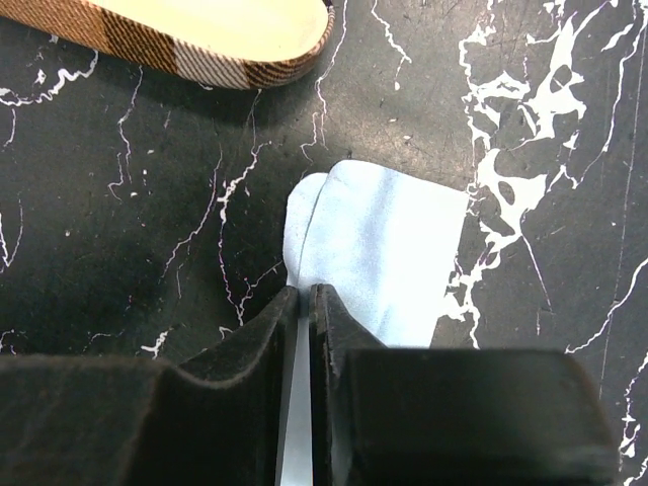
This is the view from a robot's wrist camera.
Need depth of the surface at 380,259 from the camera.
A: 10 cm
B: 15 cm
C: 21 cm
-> B: 15 cm
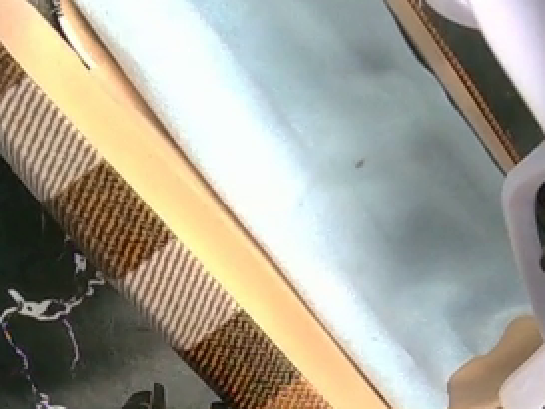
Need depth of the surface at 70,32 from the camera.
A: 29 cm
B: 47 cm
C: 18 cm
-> C: 18 cm
